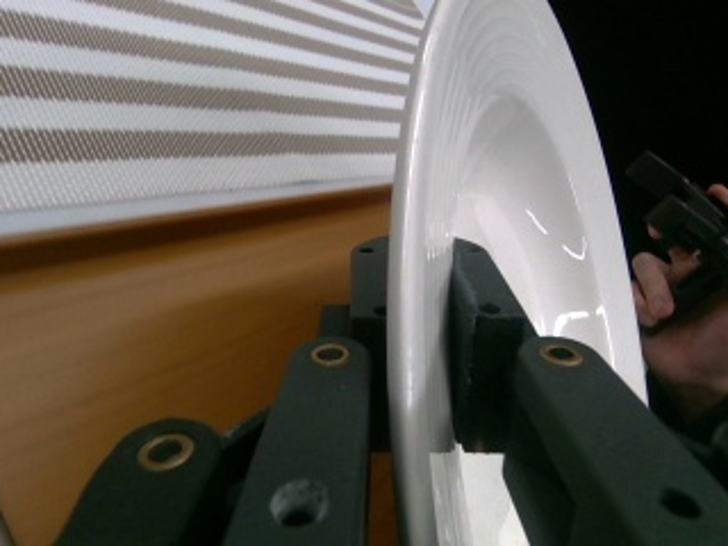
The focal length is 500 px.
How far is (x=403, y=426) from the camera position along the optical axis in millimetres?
71

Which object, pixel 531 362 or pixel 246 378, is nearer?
pixel 531 362

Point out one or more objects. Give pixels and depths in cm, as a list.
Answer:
- plate (497, 171): 17.4 cm

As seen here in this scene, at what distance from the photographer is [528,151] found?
180 mm

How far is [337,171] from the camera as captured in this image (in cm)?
24.0

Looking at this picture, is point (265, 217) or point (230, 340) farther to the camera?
point (265, 217)

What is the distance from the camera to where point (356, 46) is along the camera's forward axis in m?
0.322

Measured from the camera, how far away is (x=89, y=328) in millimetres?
124

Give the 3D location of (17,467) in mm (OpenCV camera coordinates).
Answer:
(-73, 41, 102)

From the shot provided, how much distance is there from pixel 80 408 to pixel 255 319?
5.8 cm

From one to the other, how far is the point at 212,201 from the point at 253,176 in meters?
0.027

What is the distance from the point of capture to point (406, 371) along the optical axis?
0.074 m

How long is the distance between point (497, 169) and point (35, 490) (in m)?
0.159

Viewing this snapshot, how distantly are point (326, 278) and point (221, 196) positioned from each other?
50 mm

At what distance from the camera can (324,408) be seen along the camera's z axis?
2.55 inches

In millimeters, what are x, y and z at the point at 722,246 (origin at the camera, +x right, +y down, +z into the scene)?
(238, -17, 326)

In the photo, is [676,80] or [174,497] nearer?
[174,497]

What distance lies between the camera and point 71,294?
0.125 m
